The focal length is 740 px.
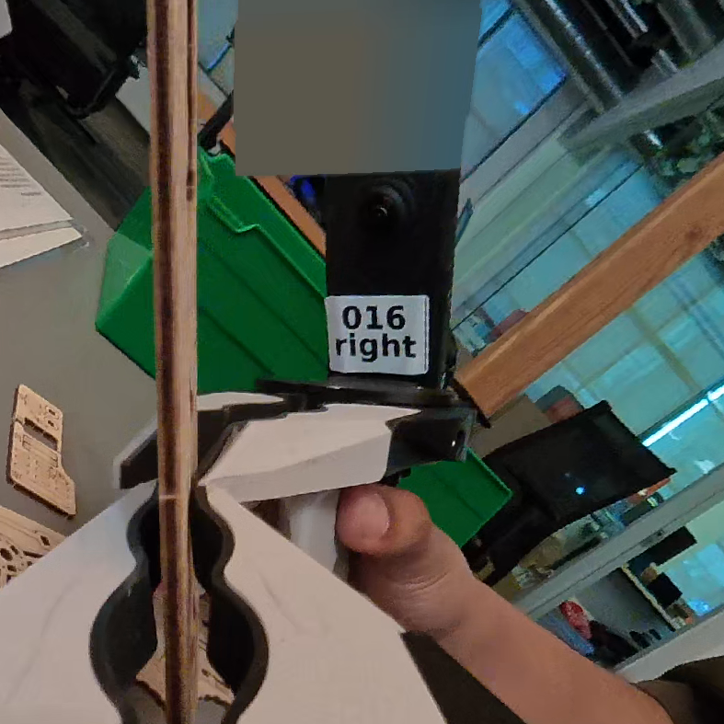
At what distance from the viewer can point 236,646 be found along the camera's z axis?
0.094 m

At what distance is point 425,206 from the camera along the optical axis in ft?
0.928

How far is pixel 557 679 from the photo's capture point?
1.154ft

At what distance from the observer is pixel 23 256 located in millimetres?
406

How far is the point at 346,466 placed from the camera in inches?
7.38

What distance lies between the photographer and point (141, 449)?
159 mm

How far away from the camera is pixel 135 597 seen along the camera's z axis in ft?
0.306

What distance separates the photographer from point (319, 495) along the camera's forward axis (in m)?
0.200

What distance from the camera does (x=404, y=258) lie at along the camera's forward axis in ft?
0.949
